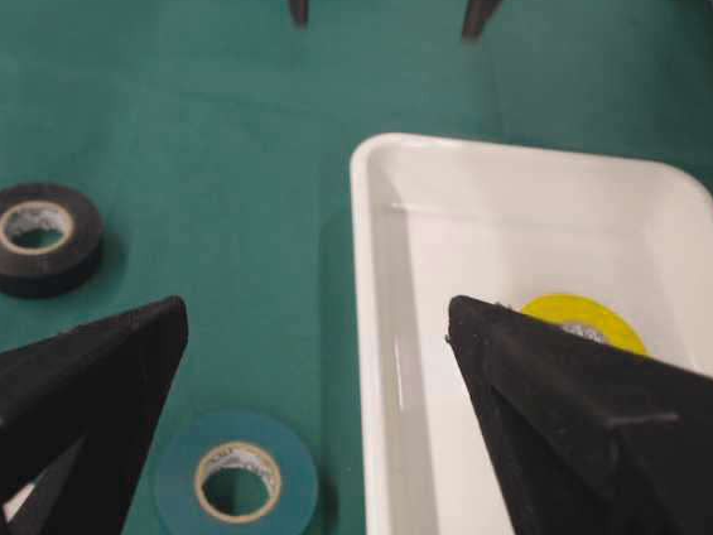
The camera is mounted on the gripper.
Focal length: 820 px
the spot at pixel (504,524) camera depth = 37 cm.
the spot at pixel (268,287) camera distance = 44 cm.
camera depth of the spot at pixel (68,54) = 53 cm.
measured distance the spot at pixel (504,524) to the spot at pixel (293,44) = 36 cm.
